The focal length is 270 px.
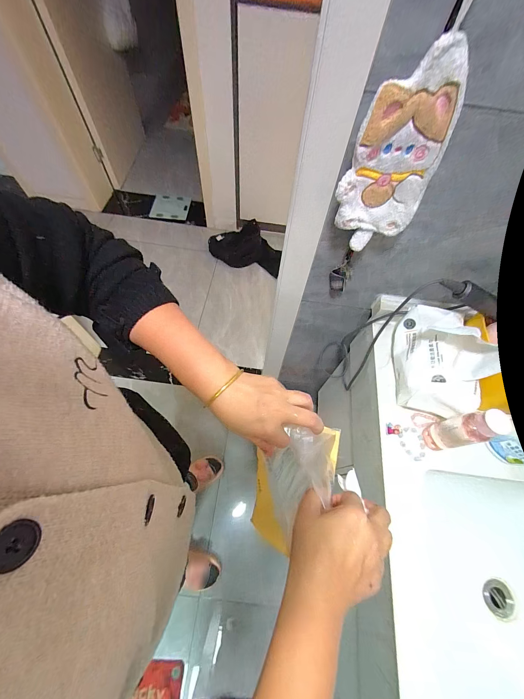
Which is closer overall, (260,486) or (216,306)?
(260,486)

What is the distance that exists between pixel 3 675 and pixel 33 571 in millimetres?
34

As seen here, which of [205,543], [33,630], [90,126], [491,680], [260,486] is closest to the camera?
[33,630]

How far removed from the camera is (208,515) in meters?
1.162

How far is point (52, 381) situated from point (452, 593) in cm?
101.5

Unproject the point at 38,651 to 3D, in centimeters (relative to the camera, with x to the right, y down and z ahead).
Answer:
(-9.5, 12.9, 11.7)

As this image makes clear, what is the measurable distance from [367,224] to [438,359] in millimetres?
289

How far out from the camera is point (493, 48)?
28.9 centimetres

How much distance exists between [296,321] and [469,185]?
457 millimetres

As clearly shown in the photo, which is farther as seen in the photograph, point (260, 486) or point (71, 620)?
point (260, 486)

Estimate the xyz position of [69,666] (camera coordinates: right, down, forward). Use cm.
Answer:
(-8.7, 14.3, 12.4)

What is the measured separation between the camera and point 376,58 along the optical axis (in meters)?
0.296

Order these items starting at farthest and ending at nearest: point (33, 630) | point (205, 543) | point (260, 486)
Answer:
point (205, 543) → point (260, 486) → point (33, 630)

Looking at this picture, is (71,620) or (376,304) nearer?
(71,620)

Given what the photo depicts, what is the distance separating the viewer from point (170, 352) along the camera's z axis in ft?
0.997

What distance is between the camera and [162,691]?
924 mm

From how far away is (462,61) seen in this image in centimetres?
28.7

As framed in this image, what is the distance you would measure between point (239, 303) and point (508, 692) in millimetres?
1655

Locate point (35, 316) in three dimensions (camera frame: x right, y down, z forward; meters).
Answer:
(-0.141, -0.021, 0.170)

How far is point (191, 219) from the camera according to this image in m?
2.257

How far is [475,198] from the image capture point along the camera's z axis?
1.412 feet

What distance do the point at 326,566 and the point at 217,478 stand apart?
1.066 metres

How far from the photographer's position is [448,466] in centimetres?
52.9
